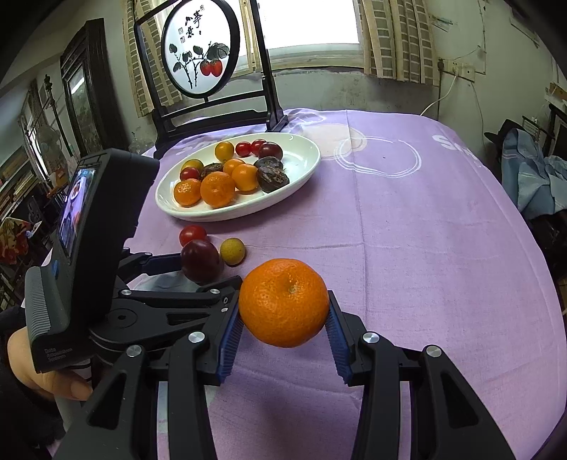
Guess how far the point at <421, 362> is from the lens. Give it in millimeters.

About 61 mm.

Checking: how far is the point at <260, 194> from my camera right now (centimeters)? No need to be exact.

I'd say 28 cm.

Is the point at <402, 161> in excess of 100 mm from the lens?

Yes.

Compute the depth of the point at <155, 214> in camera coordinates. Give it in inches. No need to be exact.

It's about 12 in away.

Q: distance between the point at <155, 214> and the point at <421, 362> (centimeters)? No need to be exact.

That's roughly 36 cm.

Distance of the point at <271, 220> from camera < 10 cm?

No.

